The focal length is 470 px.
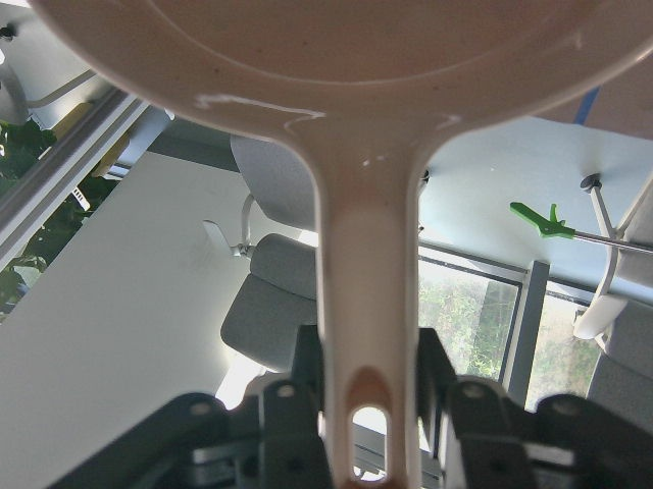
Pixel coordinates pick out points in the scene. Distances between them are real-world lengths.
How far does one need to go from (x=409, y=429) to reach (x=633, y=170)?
1.349m

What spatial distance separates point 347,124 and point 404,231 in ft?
0.114

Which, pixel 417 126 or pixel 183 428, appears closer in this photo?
pixel 183 428

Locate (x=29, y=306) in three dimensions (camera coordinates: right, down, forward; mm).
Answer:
(-1334, 279, 2080)

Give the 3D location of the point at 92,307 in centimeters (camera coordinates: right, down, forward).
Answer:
(-104.0, 28.0, 205.7)

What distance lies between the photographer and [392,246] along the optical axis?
13.1 centimetres

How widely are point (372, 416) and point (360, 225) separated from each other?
0.069m

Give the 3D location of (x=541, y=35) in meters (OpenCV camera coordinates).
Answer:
(0.068, -0.067, 0.151)

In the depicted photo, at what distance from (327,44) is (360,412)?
0.121 m

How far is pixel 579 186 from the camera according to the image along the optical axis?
1.340m

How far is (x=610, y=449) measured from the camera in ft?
0.288

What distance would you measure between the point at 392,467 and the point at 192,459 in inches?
2.53

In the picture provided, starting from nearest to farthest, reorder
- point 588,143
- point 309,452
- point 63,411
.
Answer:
point 309,452, point 588,143, point 63,411

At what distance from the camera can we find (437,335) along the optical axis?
13.7 cm

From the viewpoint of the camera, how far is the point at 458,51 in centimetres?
15.7

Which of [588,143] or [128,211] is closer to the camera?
[588,143]

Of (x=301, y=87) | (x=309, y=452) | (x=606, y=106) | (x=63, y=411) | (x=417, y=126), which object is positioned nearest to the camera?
(x=309, y=452)

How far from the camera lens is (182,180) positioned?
2.380 meters

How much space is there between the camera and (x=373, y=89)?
0.155m

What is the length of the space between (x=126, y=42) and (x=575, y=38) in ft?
0.437

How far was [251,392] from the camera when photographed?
111 mm

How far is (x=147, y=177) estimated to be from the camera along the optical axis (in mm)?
2408
